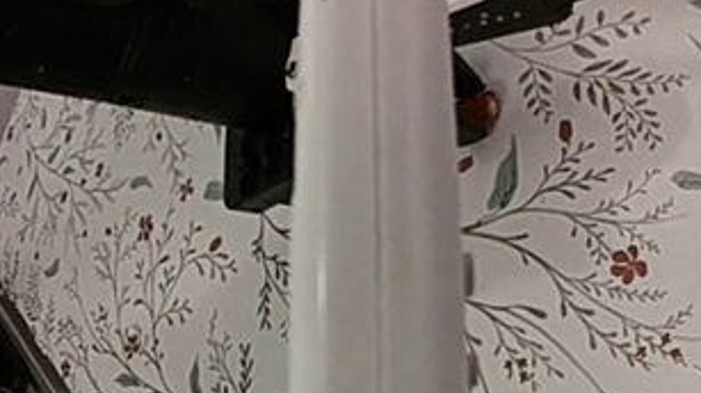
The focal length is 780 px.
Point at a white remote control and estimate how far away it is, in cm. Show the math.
Location: (371, 321)
Opposite edges: (289, 365), (469, 366)
Apparent size = sqrt((469 - 289)**2 + (366 - 365)**2) = 180 px
Actual size ~ 1.6 cm
Distance from the camera = focal length * actual size / apparent size = 780 * 1.6 / 180 = 6.9 cm
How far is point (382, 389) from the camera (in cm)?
6.7
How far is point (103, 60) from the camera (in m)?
0.217
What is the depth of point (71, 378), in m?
0.527
